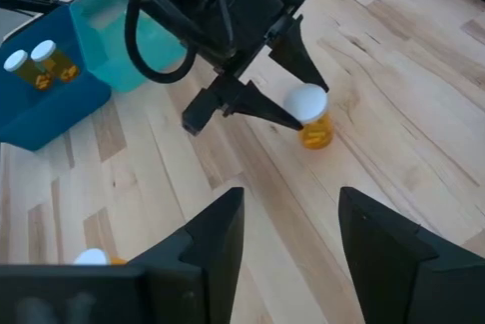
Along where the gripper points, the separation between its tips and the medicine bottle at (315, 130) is twenty-three centimetres.
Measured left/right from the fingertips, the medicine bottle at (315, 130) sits five centimetres right.
